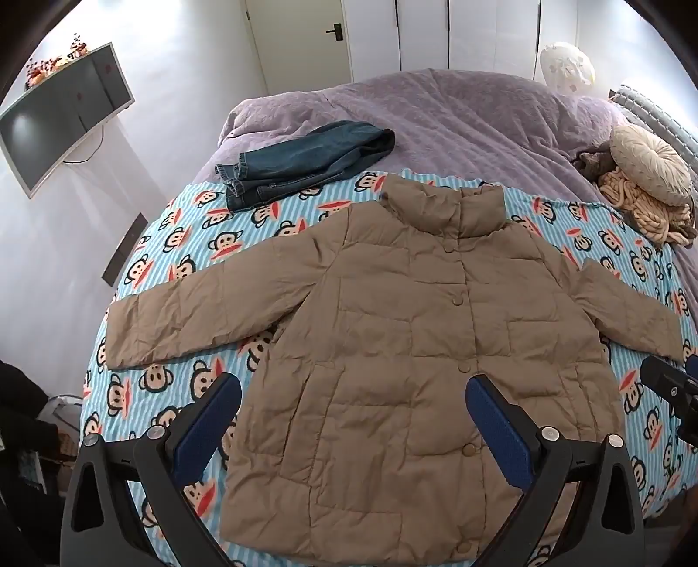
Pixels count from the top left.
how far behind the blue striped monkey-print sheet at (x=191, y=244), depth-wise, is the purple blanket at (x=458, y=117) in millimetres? approx. 249 mm
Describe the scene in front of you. I'm looking at a bedroom, with a quilted jacket spread out on a bed that has a cartoon monkey-print cover and a plush blanket. Some folded denim lies near the jacket, and cushions sit on the right side of the bed. A screen is mounted on the left wall, and there is a door at the back.
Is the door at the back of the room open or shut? Shut.
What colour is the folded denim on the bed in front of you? Dark blue.
